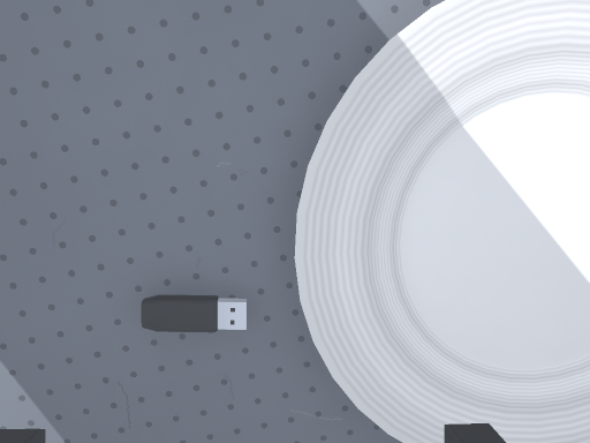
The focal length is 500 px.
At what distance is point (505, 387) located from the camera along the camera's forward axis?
0.21 metres

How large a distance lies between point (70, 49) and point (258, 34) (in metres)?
0.07

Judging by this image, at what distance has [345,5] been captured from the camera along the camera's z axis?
18.5 cm

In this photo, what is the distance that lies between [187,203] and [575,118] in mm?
156

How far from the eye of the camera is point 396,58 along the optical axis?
0.578ft

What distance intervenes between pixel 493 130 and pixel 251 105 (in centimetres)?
9.5

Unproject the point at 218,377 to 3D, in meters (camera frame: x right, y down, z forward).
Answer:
(-0.033, 0.067, 0.214)

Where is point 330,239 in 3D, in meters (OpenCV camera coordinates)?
(0.013, 0.007, 0.190)

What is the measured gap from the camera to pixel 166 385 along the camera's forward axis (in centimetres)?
21.4

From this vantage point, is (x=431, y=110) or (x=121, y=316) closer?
(x=431, y=110)

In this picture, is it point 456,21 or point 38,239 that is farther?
point 38,239

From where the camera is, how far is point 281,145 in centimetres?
19.5

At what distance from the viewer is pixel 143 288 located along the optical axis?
20.4 centimetres

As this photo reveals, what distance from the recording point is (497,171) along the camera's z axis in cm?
19.6

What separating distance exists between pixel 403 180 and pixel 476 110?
0.125 feet

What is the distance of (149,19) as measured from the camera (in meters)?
0.18

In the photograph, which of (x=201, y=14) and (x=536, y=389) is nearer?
(x=201, y=14)

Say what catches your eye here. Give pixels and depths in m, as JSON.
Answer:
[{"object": "plate", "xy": [459, 226], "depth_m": 0.200}, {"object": "plug", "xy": [193, 313], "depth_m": 0.197}]
